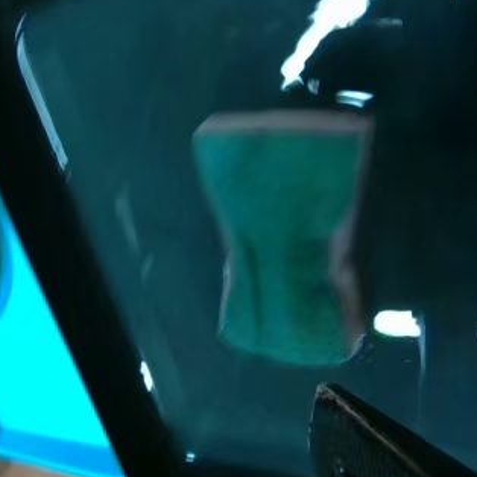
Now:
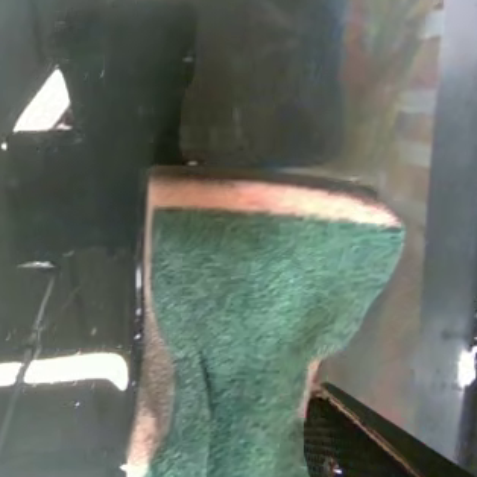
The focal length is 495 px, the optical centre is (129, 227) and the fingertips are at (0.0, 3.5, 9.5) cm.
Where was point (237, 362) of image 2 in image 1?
[261, 232]
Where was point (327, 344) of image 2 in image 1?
[320, 222]
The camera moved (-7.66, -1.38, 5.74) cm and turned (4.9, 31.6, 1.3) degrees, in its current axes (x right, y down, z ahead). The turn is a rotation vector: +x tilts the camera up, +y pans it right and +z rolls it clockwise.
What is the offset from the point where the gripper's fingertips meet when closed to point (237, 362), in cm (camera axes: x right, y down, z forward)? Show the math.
Same point in image 1: (261, 232)
Lens distortion: small
Without the rotation = (261, 232) rotated by (-4.9, -31.6, -1.3) degrees = (-19, 276)
Parallax in x = -19 - 237 = -256 px
Pixels from centre = -19 - 129 = -148 px
Depth = (focal length * move right - pixels from centre * move ahead) / parallax = (495 * (-7.66) - (-148) * 5.74) / (-256) = (-3791.7 - (-849.52)) / (-256) = -2942.18 / (-256) = 11.5 cm
Right of the camera = (x - centre x) * depth / focal length = (237 - 129) * 11.5 / 495 = 2.5 cm
Down from the camera = (y - centre y) * depth / focal length = (362 - 227) * 11.5 / 495 = 3.1 cm
From the fingertips = (right, down, depth) - fingertips = (2.5, 3.1, 11.5) - (0.0, 3.5, 9.5) = (2.5, -0.4, 2.0) cm
If I closed now, would that point be between the fingertips? no
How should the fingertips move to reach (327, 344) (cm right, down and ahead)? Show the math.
Same point in image 1: (320, 222)
Lens distortion: small
Without the rotation = (320, 222) rotated by (-4.9, -31.6, -1.3) degrees = (38, 264)
Parallax in x = 38 - 327 = -289 px
Pixels from centre = 38 - 129 = -91 px
Depth = (focal length * move right - pixels from centre * move ahead) / parallax = (495 * (-7.66) - (-91) * 5.74) / (-289) = (-3791.7 - (-522.34)) / (-289) = -3269.36 / (-289) = 11.3 cm
Right of the camera = (x - centre x) * depth / focal length = (327 - 129) * 11.3 / 495 = 4.5 cm
Down from the camera = (y - centre y) * depth / focal length = (344 - 227) * 11.3 / 495 = 2.7 cm
From the fingertips = (right, down, depth) - fingertips = (4.5, 2.7, 11.3) - (0.0, 3.5, 9.5) = (4.5, -0.8, 1.8) cm
If I closed now, would that point be between the fingertips? no
